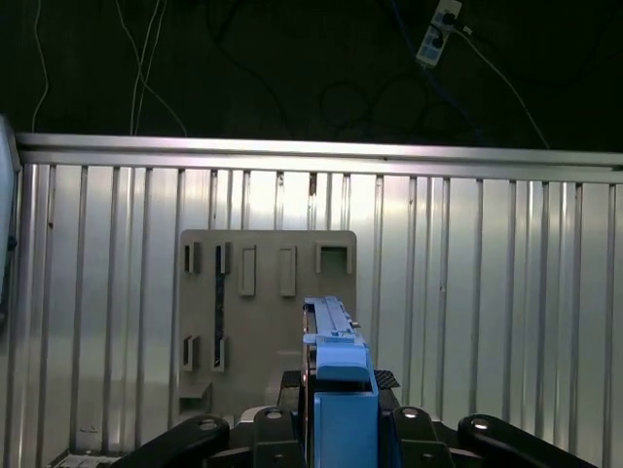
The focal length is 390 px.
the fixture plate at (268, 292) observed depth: 1.5 feet
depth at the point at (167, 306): 1.5 feet
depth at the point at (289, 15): 4.3 feet
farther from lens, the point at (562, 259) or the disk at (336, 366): The point at (562, 259)
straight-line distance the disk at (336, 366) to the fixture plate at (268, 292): 1.1 feet
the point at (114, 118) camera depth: 4.3 feet
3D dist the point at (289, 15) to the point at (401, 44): 1.3 feet
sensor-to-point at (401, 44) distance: 4.2 feet
